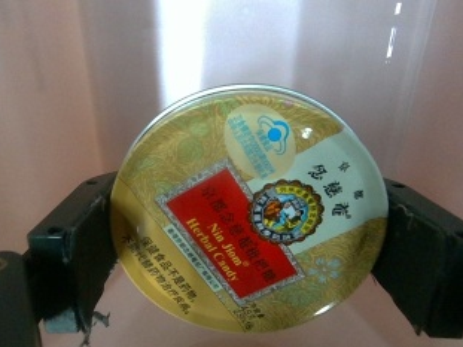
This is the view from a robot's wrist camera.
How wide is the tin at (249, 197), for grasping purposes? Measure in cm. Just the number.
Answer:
6.7
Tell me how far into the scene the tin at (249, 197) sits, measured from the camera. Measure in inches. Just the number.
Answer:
3.0
